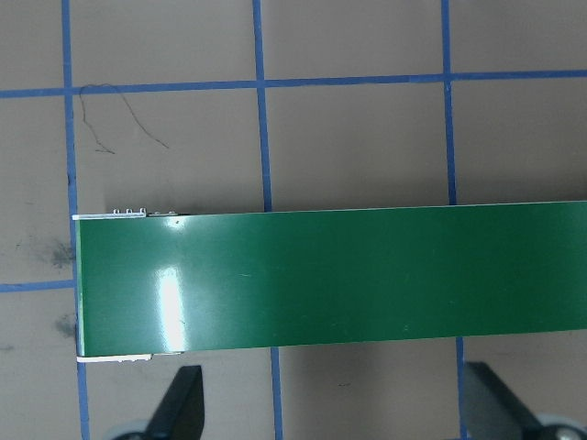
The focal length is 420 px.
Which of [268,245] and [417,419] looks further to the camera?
[417,419]

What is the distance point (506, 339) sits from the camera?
555mm

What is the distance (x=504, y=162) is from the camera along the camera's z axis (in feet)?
1.831

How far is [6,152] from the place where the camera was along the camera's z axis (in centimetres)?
52.4

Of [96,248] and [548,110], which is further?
[548,110]

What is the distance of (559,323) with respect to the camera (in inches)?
19.20

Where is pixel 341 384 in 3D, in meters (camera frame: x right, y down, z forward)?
(0.055, 0.214, 0.543)

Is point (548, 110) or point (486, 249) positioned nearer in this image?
point (486, 249)

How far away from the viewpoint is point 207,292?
0.468 metres

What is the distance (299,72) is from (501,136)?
0.910 ft

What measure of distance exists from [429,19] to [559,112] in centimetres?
21.2

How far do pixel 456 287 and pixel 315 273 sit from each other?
16.1 centimetres

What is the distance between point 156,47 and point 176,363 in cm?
40.0

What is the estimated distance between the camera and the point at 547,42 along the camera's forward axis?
0.563 metres

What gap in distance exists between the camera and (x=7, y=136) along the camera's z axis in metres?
0.524

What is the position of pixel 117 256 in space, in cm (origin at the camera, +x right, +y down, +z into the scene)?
(-19.8, 4.2, 46.3)

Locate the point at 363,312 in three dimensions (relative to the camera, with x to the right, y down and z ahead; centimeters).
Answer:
(7.3, 10.6, 47.6)

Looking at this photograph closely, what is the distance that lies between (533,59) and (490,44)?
62 millimetres

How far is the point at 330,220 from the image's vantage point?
0.475 meters

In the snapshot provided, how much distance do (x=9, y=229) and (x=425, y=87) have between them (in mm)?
556

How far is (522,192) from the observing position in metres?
0.559
